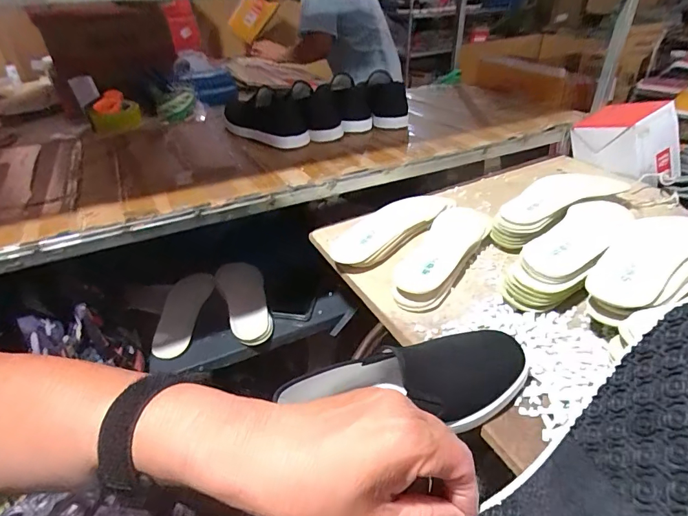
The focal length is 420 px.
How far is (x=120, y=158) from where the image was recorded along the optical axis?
2.865ft

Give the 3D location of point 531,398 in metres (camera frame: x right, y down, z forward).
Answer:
(0.186, 0.139, 0.417)

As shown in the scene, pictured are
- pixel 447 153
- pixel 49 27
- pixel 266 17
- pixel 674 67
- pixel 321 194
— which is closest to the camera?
pixel 321 194

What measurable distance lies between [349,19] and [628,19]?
3.382 feet

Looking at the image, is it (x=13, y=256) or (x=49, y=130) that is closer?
(x=13, y=256)

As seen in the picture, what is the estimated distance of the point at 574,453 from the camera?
0.576 ft

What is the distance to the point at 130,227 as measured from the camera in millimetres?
587

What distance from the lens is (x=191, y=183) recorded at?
0.696m

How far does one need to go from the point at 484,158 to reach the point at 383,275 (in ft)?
1.189

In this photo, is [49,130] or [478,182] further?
[49,130]

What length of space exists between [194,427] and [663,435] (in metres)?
0.194

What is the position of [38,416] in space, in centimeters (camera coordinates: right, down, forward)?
(-16.8, 8.7, 23.1)

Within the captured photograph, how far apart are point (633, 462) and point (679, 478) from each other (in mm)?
17

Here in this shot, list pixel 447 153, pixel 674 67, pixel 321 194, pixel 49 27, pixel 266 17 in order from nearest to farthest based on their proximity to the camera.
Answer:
pixel 321 194 < pixel 447 153 < pixel 49 27 < pixel 674 67 < pixel 266 17

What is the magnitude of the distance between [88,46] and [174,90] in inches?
10.58

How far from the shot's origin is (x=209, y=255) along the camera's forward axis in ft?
3.265

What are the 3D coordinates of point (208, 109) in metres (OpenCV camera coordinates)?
(-0.376, -0.412, 1.169)

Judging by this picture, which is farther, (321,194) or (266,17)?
(266,17)

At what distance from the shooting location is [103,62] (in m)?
1.101

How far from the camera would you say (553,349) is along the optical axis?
454 mm

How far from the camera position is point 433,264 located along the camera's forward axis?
576mm

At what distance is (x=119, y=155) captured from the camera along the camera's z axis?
2.895ft

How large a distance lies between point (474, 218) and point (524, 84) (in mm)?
607
